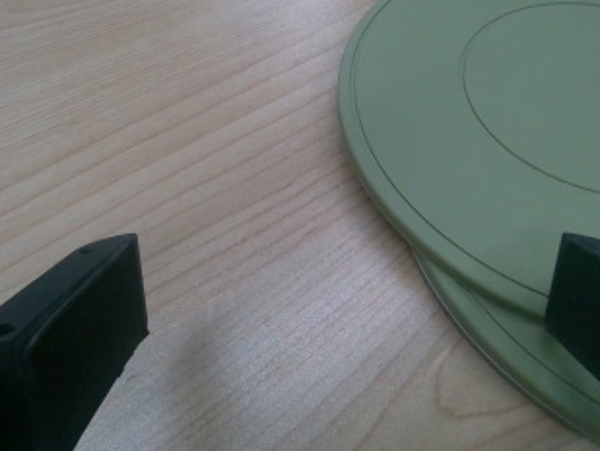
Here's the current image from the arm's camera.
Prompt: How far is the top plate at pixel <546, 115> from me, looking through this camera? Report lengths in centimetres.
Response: 12.0 cm

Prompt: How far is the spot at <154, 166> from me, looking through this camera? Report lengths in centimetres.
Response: 14.4 cm

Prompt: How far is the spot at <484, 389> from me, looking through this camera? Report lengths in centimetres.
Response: 10.5 cm

